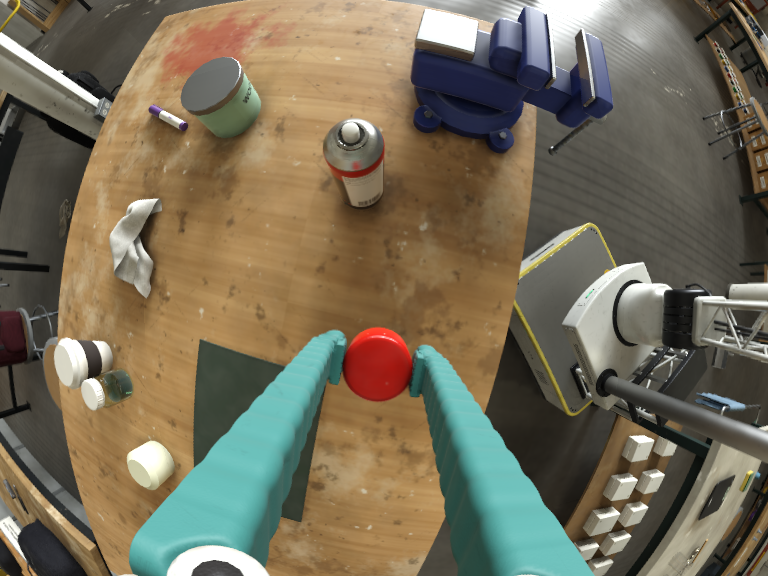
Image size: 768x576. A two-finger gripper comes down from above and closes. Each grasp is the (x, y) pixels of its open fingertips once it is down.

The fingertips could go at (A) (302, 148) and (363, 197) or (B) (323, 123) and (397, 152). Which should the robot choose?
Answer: B

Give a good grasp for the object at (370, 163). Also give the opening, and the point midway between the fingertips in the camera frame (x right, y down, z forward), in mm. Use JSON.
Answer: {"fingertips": [[313, 156], [393, 140]], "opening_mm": 82, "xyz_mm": [-30, -141, 284]}

